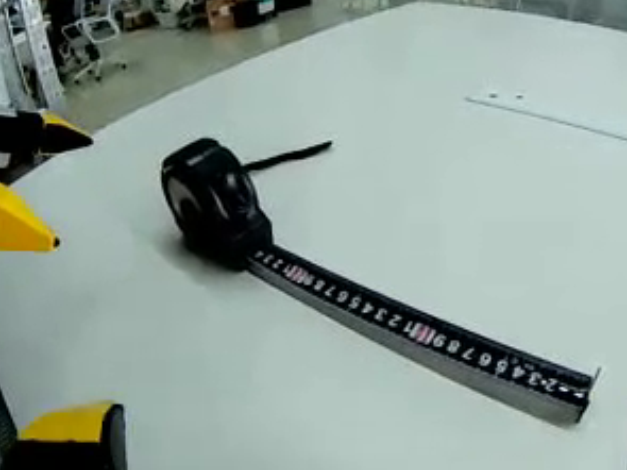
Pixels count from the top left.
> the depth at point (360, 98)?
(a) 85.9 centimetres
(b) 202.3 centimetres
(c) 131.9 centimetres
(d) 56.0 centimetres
(d)
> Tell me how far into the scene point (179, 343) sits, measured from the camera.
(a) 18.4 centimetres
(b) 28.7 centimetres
(b)
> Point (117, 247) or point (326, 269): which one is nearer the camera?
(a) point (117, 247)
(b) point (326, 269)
(b)
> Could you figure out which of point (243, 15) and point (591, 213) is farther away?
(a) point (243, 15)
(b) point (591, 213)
(a)
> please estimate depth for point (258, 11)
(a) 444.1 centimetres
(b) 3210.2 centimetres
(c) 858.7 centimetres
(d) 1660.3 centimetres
(a)
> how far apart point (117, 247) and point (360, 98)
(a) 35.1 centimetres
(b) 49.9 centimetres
(a)
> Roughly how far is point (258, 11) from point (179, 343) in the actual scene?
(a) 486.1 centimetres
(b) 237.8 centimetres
(a)
